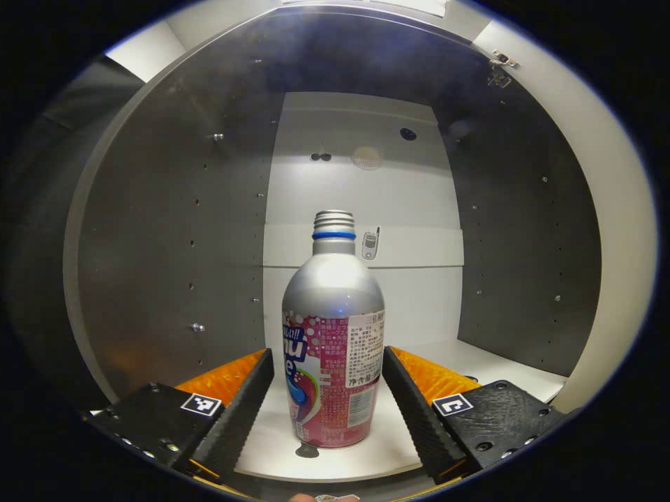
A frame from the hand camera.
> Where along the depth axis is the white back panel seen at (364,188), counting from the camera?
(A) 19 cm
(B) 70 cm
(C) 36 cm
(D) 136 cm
C
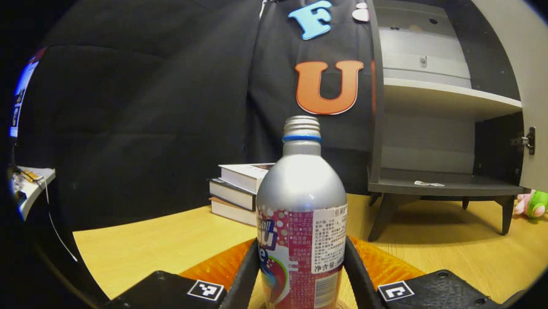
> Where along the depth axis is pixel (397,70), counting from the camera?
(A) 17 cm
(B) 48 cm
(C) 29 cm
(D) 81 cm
B
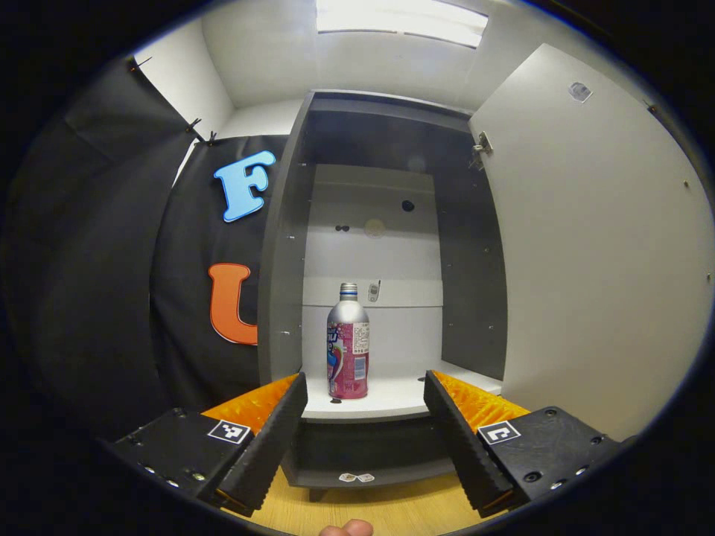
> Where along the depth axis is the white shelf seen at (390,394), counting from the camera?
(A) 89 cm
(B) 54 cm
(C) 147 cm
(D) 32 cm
D
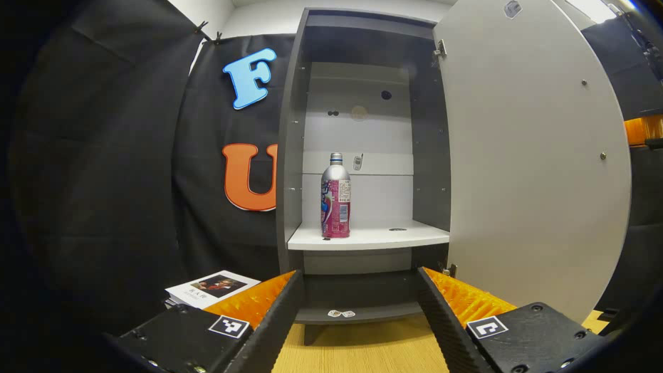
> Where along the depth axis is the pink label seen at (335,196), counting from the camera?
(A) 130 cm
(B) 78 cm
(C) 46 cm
C
